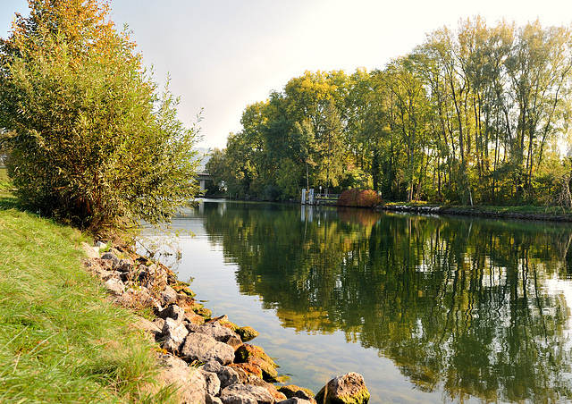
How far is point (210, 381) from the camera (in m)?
4.648
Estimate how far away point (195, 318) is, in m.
7.859
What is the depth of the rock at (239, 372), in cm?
534.0
